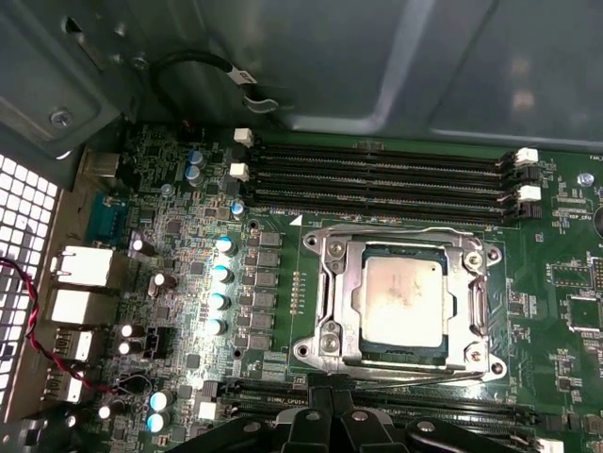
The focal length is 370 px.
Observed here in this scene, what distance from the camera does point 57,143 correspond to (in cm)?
15.3

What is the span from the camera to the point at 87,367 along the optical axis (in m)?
0.173

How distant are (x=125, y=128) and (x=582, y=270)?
26.2 cm

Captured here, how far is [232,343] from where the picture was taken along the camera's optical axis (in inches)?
7.28

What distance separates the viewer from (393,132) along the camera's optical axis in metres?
0.208

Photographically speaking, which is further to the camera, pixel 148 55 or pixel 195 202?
pixel 195 202

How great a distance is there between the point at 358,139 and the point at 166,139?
0.110 m

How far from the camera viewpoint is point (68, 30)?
0.127 meters

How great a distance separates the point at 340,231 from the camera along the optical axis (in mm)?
195

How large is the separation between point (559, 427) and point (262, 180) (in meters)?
0.177

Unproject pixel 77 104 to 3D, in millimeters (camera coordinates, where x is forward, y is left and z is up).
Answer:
(144, 87, 50)

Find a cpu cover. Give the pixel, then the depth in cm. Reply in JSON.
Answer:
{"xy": [476, 306], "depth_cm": 18.1}

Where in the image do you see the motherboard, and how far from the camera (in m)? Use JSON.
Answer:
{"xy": [556, 311], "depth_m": 0.185}

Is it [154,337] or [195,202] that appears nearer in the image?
[154,337]

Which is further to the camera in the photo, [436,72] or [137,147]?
[137,147]

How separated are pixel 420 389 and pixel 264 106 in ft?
0.527

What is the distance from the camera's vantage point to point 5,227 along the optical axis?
0.462ft

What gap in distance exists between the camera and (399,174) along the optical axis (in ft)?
0.664

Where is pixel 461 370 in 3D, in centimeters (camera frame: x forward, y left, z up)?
(17.6, -7.6, -6.6)
